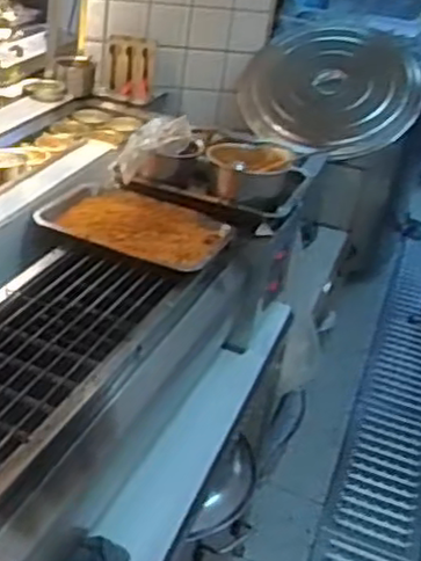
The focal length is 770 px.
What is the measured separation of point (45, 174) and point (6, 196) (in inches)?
4.01

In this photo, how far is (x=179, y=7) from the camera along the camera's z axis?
8.056ft

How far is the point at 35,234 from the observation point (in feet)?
4.09

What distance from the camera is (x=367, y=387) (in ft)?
8.63

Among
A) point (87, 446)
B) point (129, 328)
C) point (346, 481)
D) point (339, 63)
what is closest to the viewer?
point (87, 446)

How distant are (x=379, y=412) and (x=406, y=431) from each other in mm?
96

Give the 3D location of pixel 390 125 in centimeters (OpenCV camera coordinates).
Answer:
(52.5, -45.9, 231.2)

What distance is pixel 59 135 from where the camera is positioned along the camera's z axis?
2.20 metres

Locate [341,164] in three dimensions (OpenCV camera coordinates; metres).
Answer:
(0.402, -0.364, 2.429)

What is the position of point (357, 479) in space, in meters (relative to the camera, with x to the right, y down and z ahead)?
(0.393, 0.534, 2.186)

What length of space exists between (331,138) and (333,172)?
0.12 meters

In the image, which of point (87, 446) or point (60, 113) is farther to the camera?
point (60, 113)

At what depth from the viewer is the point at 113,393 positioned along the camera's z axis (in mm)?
971

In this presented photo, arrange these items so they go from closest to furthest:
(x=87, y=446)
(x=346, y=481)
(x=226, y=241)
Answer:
(x=87, y=446), (x=226, y=241), (x=346, y=481)

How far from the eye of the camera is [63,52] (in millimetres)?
2505

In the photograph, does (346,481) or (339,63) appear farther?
(339,63)

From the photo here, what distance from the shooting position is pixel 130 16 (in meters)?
2.46

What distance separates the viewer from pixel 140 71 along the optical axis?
247.4 cm

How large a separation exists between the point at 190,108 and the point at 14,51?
61.8cm

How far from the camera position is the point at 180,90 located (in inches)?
102.01

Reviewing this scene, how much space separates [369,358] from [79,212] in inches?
66.69

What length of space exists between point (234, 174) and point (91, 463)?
0.60m

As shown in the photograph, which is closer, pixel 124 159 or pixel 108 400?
pixel 108 400
